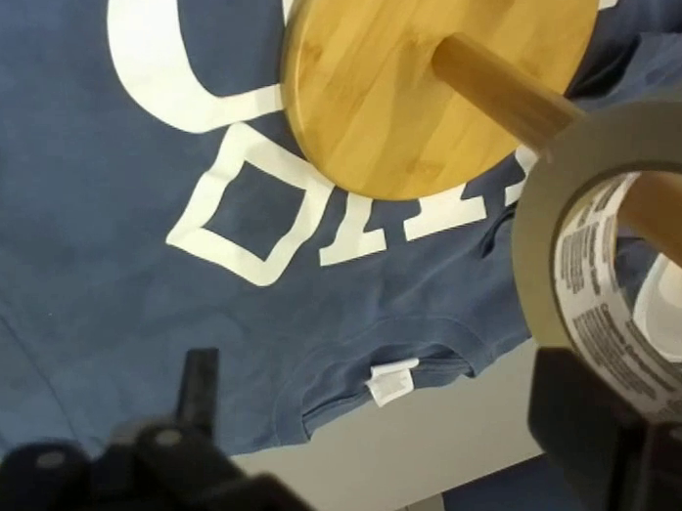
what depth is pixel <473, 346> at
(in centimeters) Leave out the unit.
51.6
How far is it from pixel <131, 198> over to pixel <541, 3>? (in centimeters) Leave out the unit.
21.4
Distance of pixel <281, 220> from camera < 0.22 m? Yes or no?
no
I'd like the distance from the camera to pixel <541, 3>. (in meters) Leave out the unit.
0.358
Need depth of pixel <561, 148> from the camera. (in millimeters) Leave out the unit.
224
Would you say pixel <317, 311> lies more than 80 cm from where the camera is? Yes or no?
no
